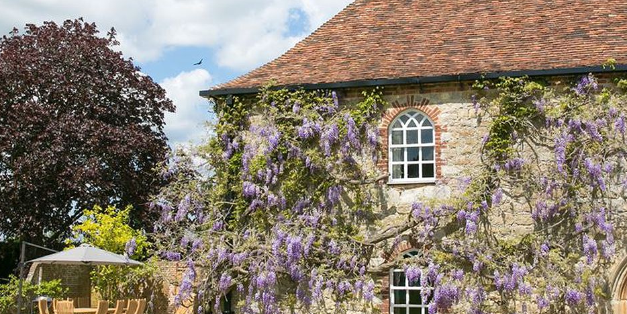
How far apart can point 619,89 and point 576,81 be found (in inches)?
25.7

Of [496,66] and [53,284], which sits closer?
[496,66]

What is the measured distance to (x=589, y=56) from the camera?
1255cm

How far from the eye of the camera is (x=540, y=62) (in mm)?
12622

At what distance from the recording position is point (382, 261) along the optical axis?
12678mm

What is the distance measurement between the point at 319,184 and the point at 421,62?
8.76ft

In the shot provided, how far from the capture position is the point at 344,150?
13.1 meters

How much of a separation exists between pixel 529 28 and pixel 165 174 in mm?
6862

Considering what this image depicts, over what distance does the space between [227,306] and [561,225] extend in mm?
5490

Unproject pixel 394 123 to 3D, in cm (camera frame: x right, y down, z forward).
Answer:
(133, -55, 1309)

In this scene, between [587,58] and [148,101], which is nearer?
[587,58]

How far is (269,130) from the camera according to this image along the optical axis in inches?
520

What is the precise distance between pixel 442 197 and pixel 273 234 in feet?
9.03

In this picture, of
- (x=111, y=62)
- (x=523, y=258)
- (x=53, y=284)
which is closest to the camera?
(x=523, y=258)

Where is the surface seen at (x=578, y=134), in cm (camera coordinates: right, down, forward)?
(408, -35, 1229)

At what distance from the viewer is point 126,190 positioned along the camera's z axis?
25.8 meters

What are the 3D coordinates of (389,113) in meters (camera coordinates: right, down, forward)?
(1.25, -0.72, 13.03)

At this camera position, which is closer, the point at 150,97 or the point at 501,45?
the point at 501,45

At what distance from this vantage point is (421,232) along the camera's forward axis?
12.4 metres

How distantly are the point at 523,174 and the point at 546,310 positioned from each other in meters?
2.09

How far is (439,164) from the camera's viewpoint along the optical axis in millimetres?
12726

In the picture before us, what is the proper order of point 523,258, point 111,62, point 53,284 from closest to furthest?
point 523,258 < point 53,284 < point 111,62

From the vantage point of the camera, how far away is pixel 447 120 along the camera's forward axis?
42.0 ft
